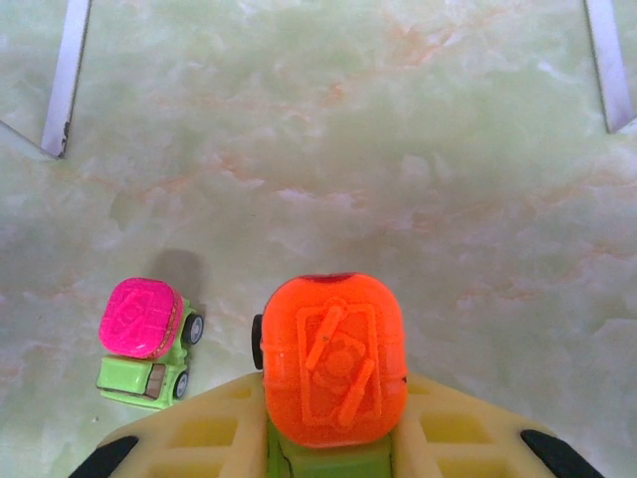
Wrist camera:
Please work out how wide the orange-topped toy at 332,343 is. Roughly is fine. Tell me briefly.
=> 2 centimetres, roughly.
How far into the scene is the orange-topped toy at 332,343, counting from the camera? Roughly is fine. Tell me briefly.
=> Estimated at 6 centimetres.
